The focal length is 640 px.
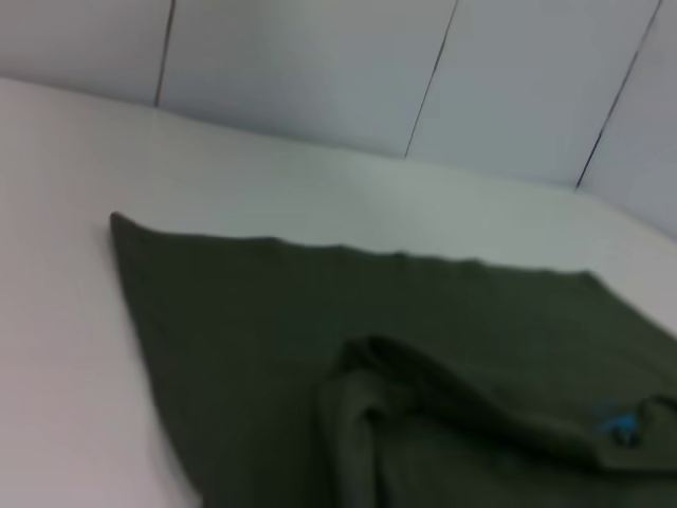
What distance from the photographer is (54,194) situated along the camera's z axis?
0.54 metres

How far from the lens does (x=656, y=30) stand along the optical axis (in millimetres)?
1081

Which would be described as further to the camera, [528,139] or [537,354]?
[528,139]

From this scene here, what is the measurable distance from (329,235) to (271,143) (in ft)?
1.04

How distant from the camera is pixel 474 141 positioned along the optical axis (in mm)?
1076

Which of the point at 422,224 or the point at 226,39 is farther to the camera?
the point at 226,39

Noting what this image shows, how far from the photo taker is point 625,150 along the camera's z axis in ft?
3.69

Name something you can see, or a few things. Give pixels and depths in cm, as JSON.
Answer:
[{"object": "pale panelled wall", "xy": [318, 64], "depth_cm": 92.6}, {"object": "shirt", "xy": [318, 319], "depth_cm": 46.2}]

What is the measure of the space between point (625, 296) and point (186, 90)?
60.8 centimetres

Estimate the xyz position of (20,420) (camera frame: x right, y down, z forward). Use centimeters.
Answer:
(-14.2, 7.4, 29.7)

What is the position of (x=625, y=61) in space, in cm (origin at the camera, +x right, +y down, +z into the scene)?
(50.0, -33.5, 110.9)

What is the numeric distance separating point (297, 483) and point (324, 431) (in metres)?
0.05

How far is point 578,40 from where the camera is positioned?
41.58 inches

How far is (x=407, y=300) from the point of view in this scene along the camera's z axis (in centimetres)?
53.2

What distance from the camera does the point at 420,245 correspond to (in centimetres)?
66.7

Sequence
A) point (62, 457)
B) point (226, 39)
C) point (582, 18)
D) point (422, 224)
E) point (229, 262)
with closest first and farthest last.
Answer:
point (62, 457)
point (229, 262)
point (422, 224)
point (226, 39)
point (582, 18)

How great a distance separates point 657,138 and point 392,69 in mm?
465

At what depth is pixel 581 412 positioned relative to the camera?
17.33 inches
